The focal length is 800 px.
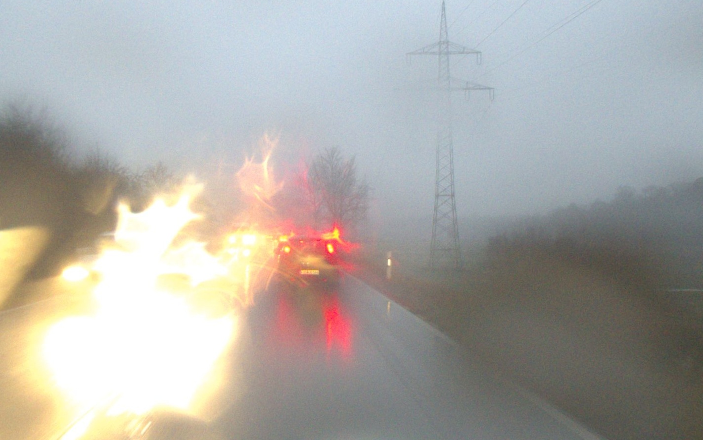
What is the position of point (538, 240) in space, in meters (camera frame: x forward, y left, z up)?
(20.44, -4.73, -0.48)

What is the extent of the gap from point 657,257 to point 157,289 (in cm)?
973

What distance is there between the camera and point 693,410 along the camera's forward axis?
23.5 ft

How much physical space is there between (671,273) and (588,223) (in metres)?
4.30

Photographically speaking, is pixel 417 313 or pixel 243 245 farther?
pixel 243 245

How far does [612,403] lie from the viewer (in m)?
7.62

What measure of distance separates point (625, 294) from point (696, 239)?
4.94 feet

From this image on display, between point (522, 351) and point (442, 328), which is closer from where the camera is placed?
point (522, 351)

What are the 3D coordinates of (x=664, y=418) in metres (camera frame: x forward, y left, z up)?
(6.90, -2.66, -1.61)

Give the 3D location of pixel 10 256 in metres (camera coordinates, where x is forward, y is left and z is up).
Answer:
(27.63, 12.02, -1.22)

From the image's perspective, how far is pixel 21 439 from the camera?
19.3 ft

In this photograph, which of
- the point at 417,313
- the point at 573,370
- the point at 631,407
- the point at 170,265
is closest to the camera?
the point at 631,407

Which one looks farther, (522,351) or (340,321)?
(340,321)

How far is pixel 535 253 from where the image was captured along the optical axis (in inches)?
804

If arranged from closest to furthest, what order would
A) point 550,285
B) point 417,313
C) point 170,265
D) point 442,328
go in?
point 442,328 → point 417,313 → point 170,265 → point 550,285

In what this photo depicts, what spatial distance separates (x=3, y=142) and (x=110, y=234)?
16.3 m

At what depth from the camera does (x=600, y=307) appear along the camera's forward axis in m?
16.3

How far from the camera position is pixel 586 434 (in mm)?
6422

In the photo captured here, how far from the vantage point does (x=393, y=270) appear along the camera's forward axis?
24891 millimetres

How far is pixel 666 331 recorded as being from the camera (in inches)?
531

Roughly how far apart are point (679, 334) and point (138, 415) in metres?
9.56

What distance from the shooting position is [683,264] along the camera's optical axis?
13.6 m

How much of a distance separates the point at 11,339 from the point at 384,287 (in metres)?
14.9
